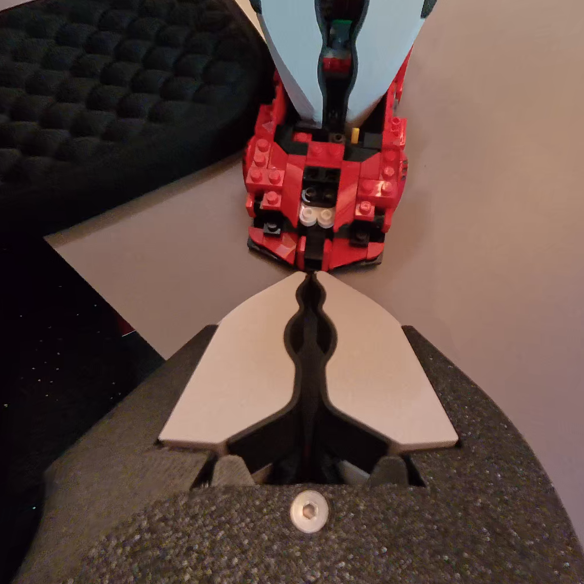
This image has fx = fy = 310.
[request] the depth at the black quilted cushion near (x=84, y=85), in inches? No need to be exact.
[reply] 6 in, roughly.
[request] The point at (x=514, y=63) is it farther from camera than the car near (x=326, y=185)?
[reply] yes
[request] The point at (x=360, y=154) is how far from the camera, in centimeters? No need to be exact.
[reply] Somewhere near 14 cm.
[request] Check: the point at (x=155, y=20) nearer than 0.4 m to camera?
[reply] yes
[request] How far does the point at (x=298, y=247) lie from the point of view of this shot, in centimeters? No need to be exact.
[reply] 14 cm.
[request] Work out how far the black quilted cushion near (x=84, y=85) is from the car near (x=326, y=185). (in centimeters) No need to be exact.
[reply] The distance is about 13 cm.
